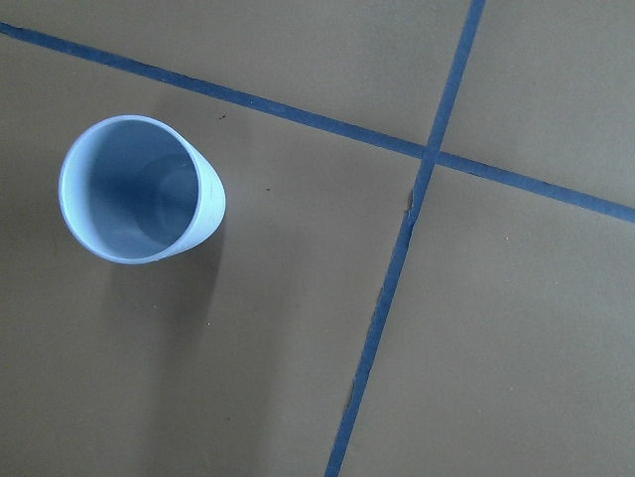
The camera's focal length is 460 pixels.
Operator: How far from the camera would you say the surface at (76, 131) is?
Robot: 35.0 cm.
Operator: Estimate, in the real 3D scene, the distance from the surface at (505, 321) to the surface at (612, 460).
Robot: 13.2 cm.
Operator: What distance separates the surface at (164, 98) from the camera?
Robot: 34.8 cm.
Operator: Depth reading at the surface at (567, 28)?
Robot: 34.1 cm.
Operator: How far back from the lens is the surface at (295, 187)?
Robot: 34.6 cm.
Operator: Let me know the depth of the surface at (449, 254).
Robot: 34.4 cm.
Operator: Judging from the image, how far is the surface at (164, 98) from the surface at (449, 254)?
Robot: 24.6 cm.
